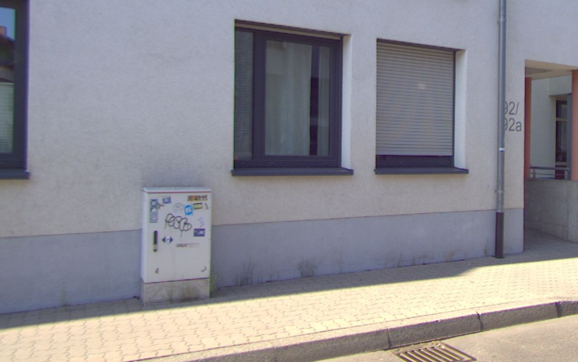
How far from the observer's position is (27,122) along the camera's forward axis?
5.16 meters

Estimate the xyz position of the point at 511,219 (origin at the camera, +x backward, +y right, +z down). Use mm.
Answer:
(-7385, 3150, 530)

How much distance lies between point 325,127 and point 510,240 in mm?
3172

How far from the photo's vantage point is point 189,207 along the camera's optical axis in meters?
5.38

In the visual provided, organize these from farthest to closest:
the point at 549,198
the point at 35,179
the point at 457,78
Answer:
the point at 549,198 → the point at 457,78 → the point at 35,179

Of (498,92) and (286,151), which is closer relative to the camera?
(286,151)

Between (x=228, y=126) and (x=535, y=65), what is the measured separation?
564 centimetres

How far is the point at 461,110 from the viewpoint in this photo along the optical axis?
699 centimetres

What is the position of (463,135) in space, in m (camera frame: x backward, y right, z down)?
(-7.00, 2.33, -0.58)

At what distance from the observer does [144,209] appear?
17.2 ft

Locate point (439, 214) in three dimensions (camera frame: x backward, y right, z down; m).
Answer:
(-6.90, 1.96, 0.43)

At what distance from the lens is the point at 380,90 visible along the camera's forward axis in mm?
6750

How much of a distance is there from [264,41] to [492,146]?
3.38m

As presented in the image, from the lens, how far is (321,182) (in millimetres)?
6208

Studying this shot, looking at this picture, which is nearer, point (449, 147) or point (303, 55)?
point (303, 55)

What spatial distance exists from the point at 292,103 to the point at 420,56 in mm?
1845

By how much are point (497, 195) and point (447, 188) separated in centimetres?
80

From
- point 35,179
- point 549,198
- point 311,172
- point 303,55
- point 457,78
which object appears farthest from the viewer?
point 549,198

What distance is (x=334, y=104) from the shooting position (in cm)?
644

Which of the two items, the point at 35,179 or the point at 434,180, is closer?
the point at 35,179

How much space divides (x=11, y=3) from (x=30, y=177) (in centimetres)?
150

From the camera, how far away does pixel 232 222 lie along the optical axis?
5.90 metres

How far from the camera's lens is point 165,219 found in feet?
17.4
